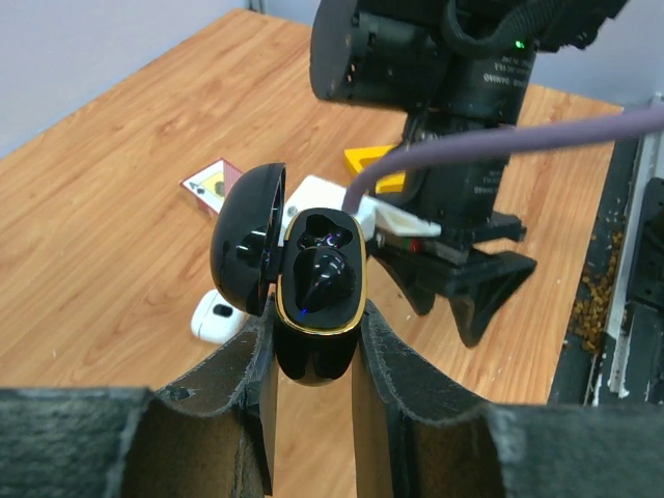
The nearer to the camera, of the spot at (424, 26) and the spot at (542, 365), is the spot at (424, 26).
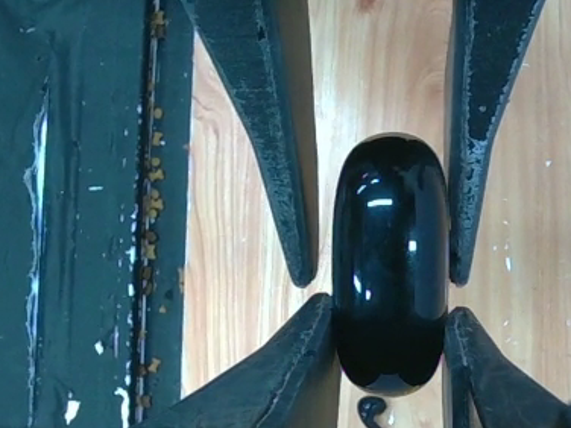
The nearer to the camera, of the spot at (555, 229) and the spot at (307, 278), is the spot at (307, 278).
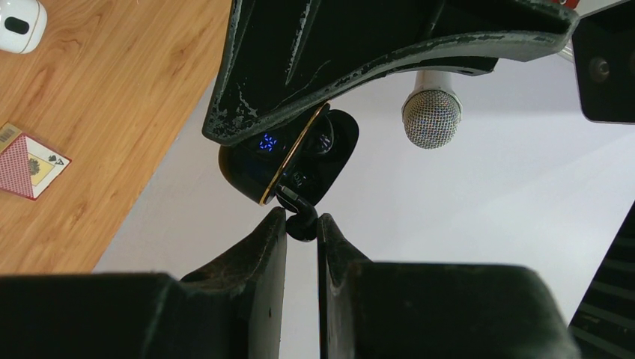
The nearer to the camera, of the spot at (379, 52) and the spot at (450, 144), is the spot at (379, 52).
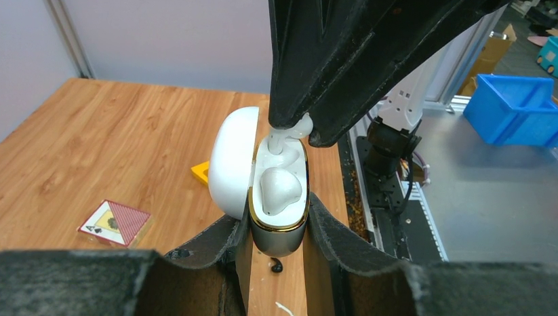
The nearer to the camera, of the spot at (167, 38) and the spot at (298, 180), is the spot at (298, 180).
